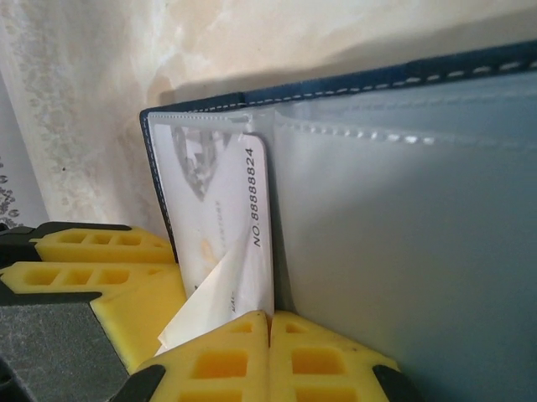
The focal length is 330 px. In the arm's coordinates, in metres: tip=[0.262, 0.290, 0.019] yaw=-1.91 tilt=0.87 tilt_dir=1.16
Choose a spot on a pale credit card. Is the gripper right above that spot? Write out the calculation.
Pale credit card: at (222, 210)
Where the gripper would land: (284, 320)
Offset right in the image ~ -0.020 m
Offset up in the image ~ 0.030 m
Image right, in the arm's axes = (cos(yaw), sin(yaw)) = (cos(-1.91), sin(-1.91)) = (-0.333, -0.943)
Image up, in the arm's axes = (-sin(yaw), cos(yaw)) = (0.943, -0.333)
Move = offset right * image right + offset up * image up = -0.020 * (-0.333, -0.943) + 0.030 * (0.943, -0.333) = (0.035, 0.009) m
Target = tip + move = (0.262, 0.290) + (0.035, 0.009) = (0.297, 0.299) m
Distance to move = sqrt(0.035**2 + 0.009**2) = 0.036 m
Lined up (within 0.02 m)? 0.036 >= 0.02, so no
